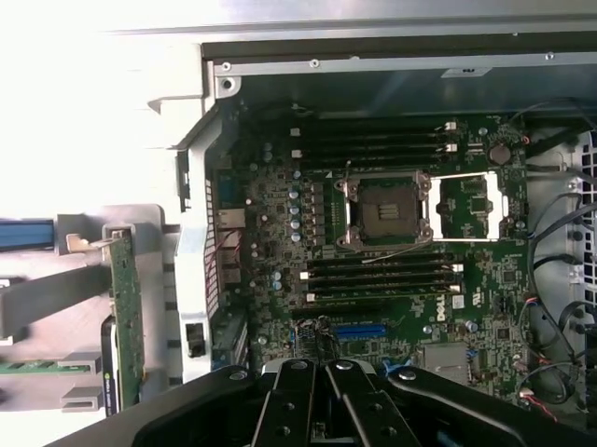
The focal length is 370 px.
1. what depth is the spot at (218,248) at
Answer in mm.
330 millimeters.
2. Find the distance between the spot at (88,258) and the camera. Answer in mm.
367 millimeters.
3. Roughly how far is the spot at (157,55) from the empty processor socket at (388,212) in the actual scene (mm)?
243 millimeters.
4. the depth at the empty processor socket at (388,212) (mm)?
359 millimeters.
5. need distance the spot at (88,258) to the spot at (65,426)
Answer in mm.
179 millimeters.
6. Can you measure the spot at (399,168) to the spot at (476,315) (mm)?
168 millimeters.
